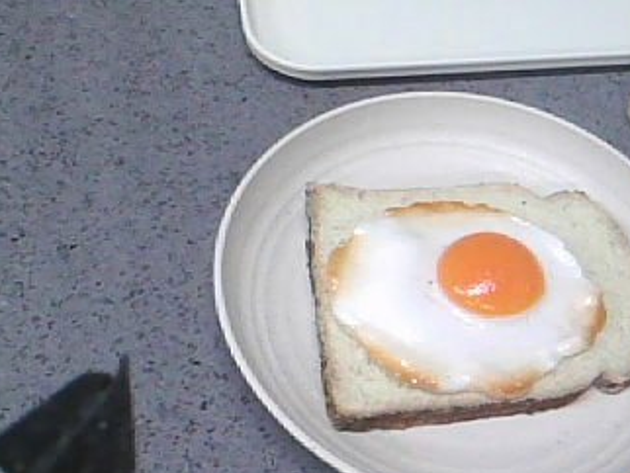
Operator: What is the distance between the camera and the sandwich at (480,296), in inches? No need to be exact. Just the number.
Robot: 14
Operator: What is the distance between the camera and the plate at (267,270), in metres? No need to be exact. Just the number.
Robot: 0.39
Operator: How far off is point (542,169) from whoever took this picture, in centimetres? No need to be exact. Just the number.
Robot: 42
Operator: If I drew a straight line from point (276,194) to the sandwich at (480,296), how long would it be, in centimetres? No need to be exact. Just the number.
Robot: 10
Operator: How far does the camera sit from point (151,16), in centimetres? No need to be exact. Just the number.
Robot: 49
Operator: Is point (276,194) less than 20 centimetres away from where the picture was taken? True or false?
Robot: false
